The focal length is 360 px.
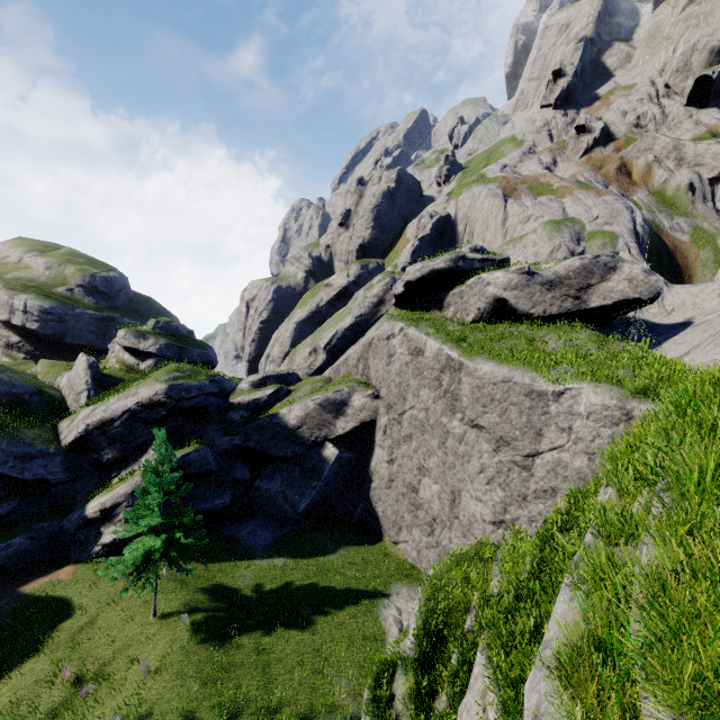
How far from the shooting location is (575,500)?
14461 mm

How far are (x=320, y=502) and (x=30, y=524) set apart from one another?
20.8 m

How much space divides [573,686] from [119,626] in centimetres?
2425

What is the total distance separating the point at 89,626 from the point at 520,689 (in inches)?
913

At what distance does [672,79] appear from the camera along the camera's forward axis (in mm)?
61094

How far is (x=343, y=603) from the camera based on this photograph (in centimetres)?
2223

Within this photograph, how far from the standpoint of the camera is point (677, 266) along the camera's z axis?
41.7 metres

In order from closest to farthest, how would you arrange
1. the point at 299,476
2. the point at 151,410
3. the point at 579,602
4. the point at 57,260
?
the point at 579,602 → the point at 151,410 → the point at 299,476 → the point at 57,260

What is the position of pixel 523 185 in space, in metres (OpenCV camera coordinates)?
(23.37, -24.98, 51.41)

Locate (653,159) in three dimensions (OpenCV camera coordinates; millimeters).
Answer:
(41237, -28257, 50656)

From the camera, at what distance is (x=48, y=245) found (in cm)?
5609

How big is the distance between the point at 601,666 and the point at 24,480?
3457 centimetres

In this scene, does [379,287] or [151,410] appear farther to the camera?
[379,287]

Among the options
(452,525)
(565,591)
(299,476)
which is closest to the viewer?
(565,591)

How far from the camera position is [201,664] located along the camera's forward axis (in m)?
17.4

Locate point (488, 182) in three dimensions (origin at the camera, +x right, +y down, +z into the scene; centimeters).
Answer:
(1911, -2629, 5341)

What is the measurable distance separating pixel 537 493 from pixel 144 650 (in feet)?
70.9

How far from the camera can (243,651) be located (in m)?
18.4

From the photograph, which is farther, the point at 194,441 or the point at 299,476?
the point at 299,476

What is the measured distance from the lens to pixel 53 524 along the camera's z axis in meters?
26.1

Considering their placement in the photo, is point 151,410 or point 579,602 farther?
point 151,410

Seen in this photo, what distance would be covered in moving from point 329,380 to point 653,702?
33037mm

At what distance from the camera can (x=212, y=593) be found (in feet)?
72.7
